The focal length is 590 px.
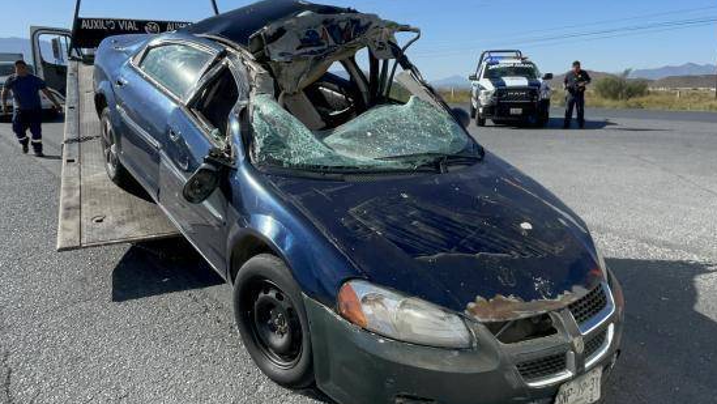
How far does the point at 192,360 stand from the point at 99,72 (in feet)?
11.5

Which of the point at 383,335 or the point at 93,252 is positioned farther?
the point at 93,252

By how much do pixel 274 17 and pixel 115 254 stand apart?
87.3 inches

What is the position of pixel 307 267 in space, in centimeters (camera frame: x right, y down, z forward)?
(-21, 27, 245)

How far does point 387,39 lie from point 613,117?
18.4m

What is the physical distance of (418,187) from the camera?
119 inches

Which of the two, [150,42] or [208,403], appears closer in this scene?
[208,403]

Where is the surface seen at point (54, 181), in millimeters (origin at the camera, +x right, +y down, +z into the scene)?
(-3826, -264, 7576)

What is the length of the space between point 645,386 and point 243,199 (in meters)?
2.19

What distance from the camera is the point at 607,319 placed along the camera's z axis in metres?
2.47

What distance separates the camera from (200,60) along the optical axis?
3994 mm

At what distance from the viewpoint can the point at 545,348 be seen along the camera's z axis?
2220 mm

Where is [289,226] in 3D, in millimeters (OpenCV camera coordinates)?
(-303, 109, 2607)

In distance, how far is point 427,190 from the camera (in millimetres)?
2996

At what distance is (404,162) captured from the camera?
3273 millimetres

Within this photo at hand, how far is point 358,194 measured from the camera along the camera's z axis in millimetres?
2862

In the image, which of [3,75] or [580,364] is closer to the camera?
[580,364]

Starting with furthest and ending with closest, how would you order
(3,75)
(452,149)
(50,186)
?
1. (3,75)
2. (50,186)
3. (452,149)

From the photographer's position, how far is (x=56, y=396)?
9.18ft

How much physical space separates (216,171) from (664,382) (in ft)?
8.21

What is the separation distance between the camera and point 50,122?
15972mm

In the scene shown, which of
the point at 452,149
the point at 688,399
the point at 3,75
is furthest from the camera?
the point at 3,75

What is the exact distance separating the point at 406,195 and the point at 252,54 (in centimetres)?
151
